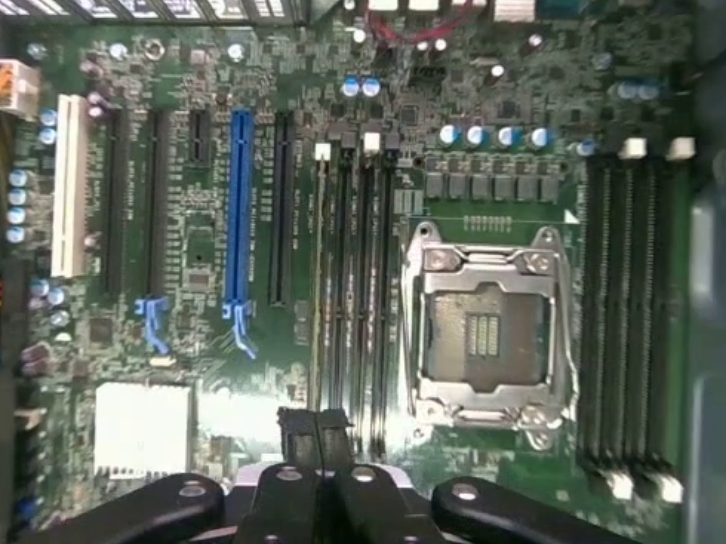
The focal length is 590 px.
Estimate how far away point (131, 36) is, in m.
0.287
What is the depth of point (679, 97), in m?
0.265
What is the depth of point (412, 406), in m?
0.270
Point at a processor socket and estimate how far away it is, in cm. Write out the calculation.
Position in the image: (488, 346)
Edges: (488, 245), (488, 427)
Size in the image = 427 - 245 = 182 px
Real size ≈ 8.4 cm
Distance from the camera = focal length × real size / size in the image = 590 × 8.4 / 182 = 27.2 cm
